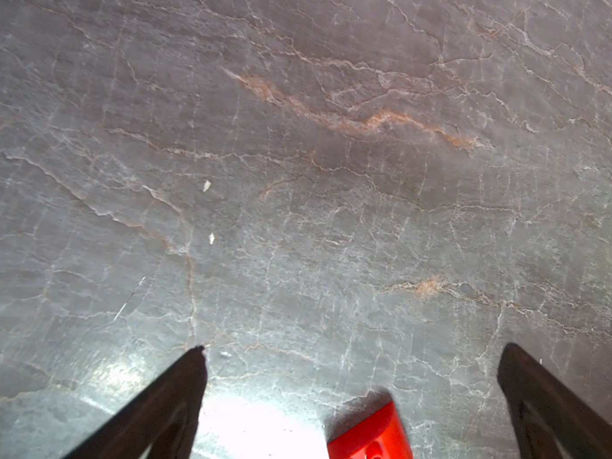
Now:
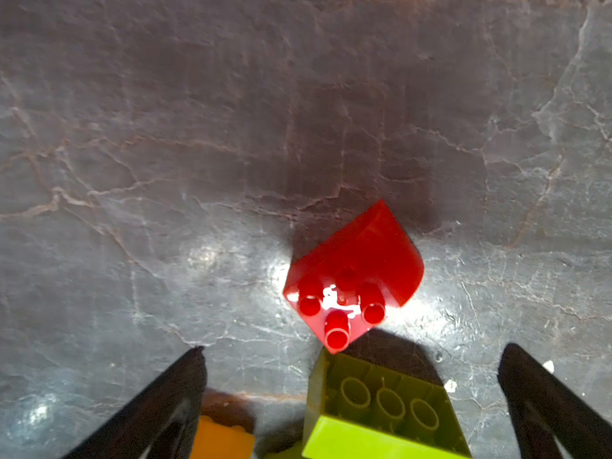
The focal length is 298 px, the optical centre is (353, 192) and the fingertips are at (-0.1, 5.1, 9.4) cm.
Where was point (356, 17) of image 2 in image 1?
[394, 296]
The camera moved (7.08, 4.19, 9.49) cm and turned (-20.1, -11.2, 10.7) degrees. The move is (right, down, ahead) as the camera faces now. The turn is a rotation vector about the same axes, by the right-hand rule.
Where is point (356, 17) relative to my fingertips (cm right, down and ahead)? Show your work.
Match in image 1: (394, 296)
Lens distortion: small, but non-square pixels can throw off triangulation
Depth by eye ≈ 10.5 cm
Right of the camera ≈ 0.1 cm
Down from the camera ≈ -5.8 cm
Offset = (right, down, depth) − fingertips = (0.1, -5.8, 10.5) − (-0.1, 5.1, 9.4) = (0.2, -10.9, 1.1) cm
Would the fingertips close on that exact spot? no
